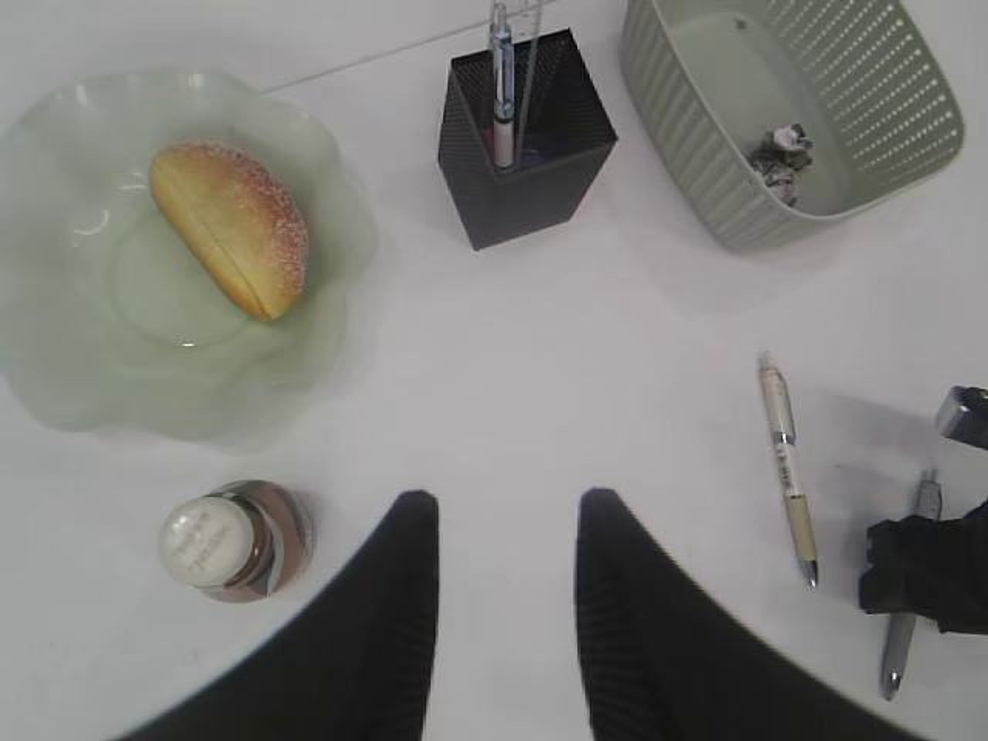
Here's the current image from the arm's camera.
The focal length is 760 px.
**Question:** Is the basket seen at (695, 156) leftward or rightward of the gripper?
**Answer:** right

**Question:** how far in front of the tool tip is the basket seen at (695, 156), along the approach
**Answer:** 38.5cm

